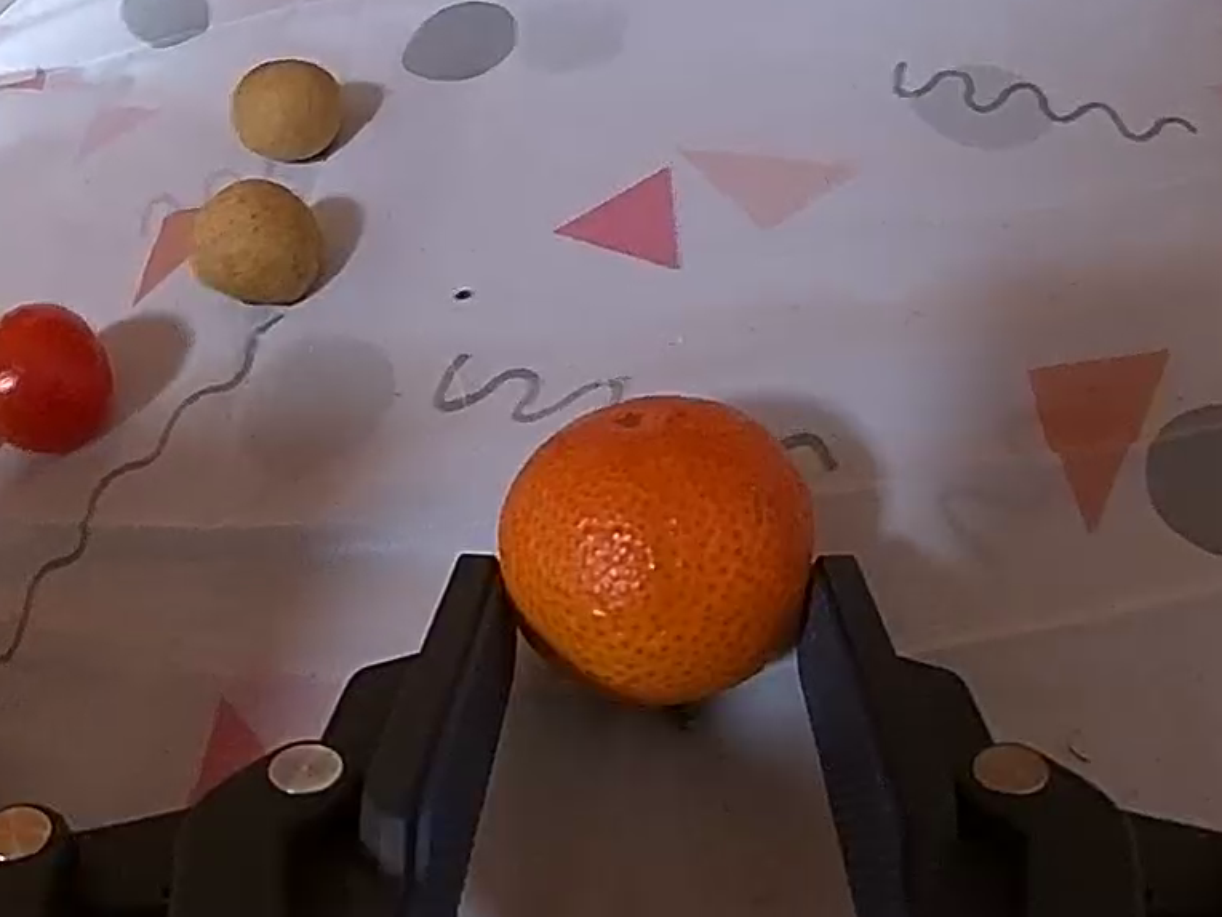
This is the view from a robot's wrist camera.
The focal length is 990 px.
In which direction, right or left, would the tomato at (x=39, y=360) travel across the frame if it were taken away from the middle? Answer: left
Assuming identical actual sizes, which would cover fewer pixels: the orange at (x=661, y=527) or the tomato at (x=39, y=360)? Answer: the tomato
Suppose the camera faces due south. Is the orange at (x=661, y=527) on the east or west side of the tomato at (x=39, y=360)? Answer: west
